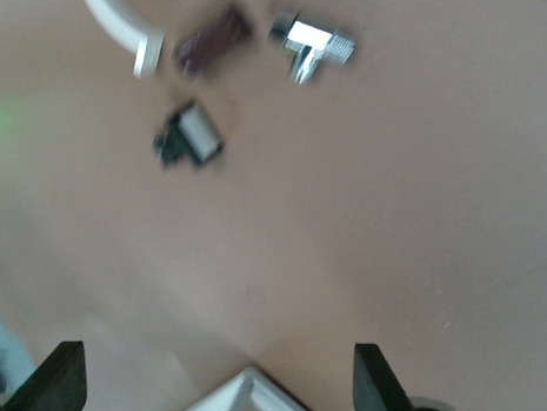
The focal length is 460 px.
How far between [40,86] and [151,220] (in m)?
0.17

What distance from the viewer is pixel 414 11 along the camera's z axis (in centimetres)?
29.7

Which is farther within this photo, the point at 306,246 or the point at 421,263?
the point at 306,246

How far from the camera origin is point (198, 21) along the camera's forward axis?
0.35 meters

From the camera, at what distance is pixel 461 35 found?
29.5cm

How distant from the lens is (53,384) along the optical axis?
12.3cm

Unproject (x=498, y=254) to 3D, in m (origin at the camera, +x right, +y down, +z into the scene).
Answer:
(0.173, 0.038, 0.360)

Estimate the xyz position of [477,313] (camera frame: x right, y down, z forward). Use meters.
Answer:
(0.170, 0.091, 0.393)

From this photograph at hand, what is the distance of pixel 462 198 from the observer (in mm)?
348

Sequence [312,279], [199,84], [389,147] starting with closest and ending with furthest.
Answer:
[389,147], [199,84], [312,279]

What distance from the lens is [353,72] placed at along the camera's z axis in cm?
33.0

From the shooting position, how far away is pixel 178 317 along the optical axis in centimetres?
54.5

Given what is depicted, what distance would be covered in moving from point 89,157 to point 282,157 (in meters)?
0.22

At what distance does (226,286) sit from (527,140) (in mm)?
311

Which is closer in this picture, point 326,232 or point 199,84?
point 199,84

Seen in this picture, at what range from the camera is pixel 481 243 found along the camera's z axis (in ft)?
1.18

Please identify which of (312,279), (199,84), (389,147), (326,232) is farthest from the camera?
(312,279)

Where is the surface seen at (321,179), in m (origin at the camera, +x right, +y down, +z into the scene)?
(0.040, -0.022, 0.383)

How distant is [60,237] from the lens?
0.55 m

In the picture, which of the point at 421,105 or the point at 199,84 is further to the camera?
the point at 199,84

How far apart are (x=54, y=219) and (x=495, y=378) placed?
499 mm

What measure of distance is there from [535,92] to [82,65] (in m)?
0.37

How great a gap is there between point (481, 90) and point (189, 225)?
289 mm
